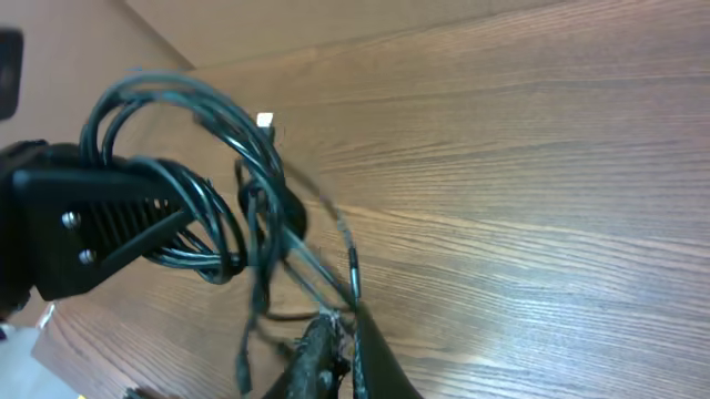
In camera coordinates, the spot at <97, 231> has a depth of 175 mm.
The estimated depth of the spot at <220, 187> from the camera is 741 mm.
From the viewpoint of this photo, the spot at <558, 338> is 372 mm away.
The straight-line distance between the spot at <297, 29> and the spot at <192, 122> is 358 mm.
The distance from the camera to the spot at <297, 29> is 781 mm.
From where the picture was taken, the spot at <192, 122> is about 907 mm away.
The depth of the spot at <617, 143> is 428 mm.
